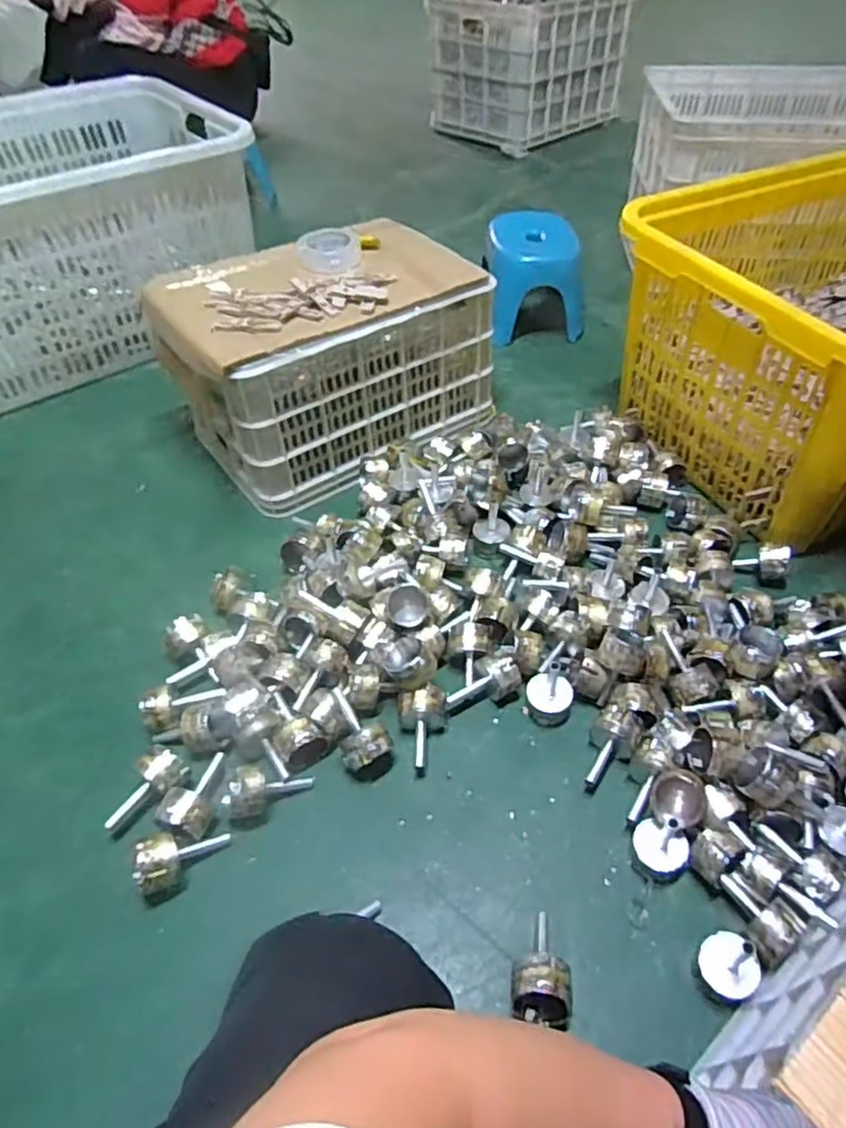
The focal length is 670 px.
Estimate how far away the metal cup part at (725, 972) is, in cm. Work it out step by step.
Edges: (729, 931), (729, 1005)
Actual size ≈ 7.8 cm
Size in the image = 1005 - 931 = 74 px
Distance = focal length × actual size / size in the image = 670 × 7.8 / 74 = 70.6 cm
